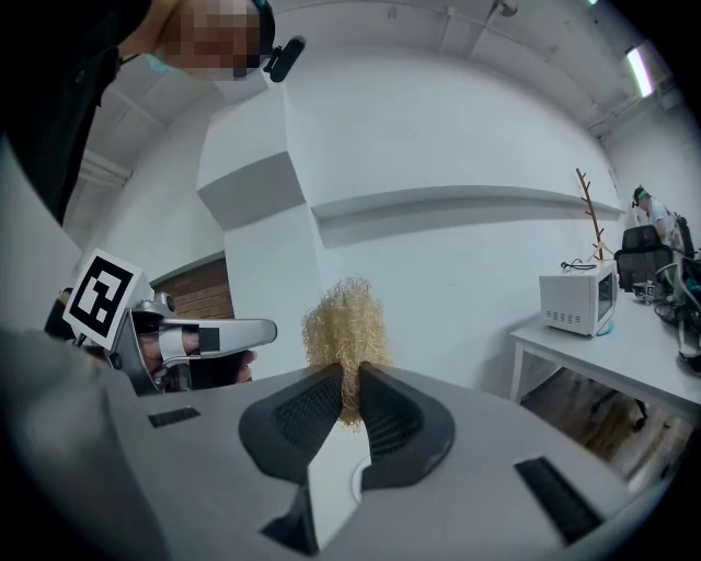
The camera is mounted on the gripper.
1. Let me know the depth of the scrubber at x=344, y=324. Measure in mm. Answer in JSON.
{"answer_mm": 110}
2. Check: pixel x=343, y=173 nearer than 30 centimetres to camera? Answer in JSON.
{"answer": false}
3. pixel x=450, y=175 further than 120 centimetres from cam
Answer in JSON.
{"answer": false}
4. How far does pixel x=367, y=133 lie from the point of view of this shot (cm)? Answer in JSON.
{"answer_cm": 59.1}
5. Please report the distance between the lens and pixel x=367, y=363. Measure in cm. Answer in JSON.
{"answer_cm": 10.3}
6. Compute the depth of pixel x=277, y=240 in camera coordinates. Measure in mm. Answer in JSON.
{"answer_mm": 580}
